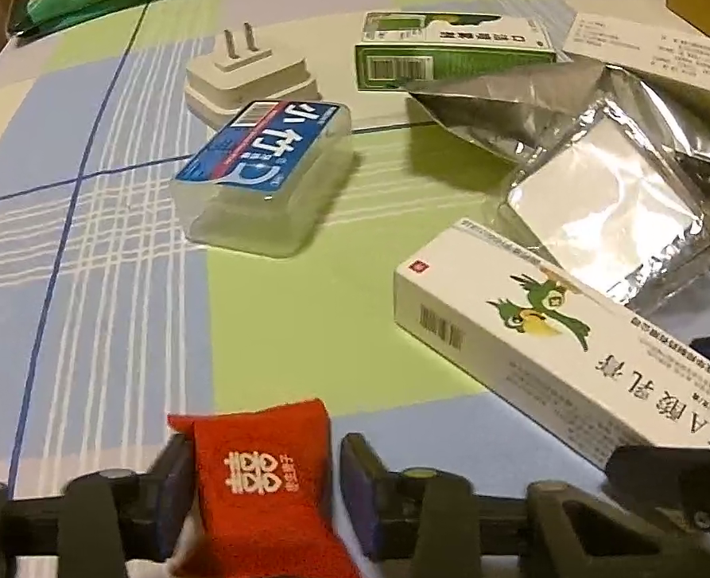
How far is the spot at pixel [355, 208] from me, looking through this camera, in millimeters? About 258mm.
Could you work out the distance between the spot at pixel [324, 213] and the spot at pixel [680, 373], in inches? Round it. Estimated: 6in.
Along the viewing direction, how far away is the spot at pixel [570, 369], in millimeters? 158mm, roughly.
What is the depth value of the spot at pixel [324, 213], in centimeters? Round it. Depth: 26cm.
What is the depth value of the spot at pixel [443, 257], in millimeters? Looks like 190mm.
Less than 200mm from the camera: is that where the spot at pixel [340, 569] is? yes
